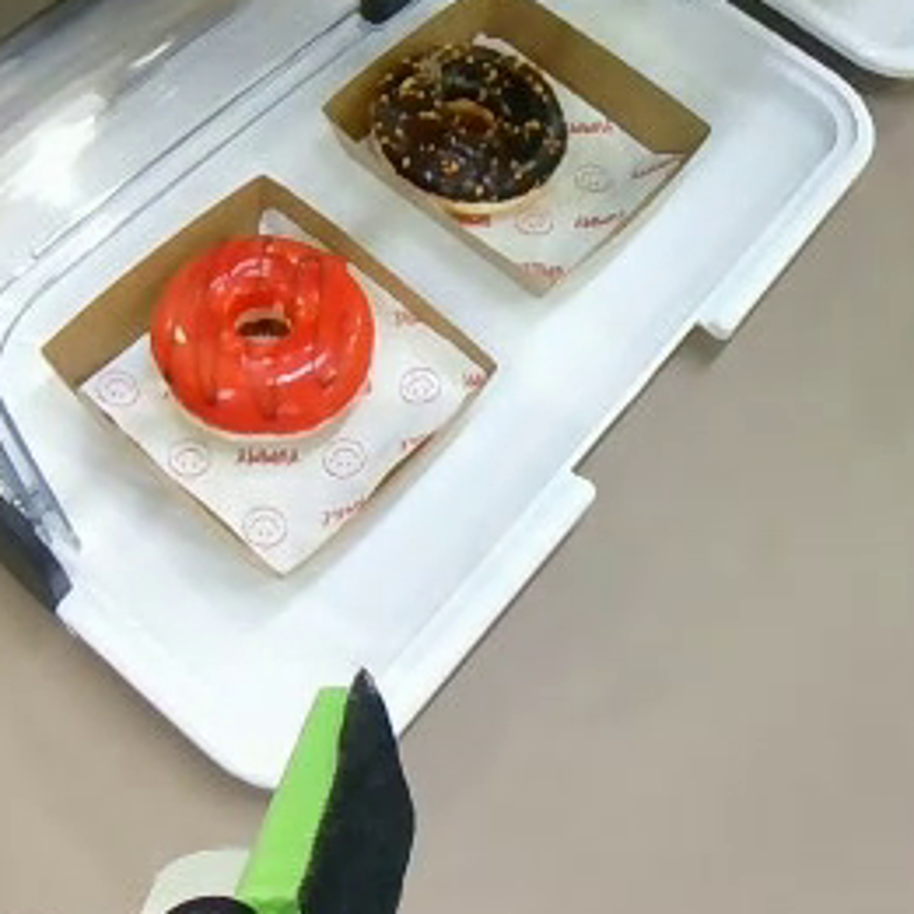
Set the gripper width for the chocolate donut located at <467, 117>: how wide is it in cm? Number only.
Answer: 8.9
Looking at the picture, what's the actual width of the red donut located at <264, 334> in cm? Number only.
Answer: 9.2
The red donut located at <264, 334> and the chocolate donut located at <467, 117>: distance in cm? Number only.
Answer: 15.1
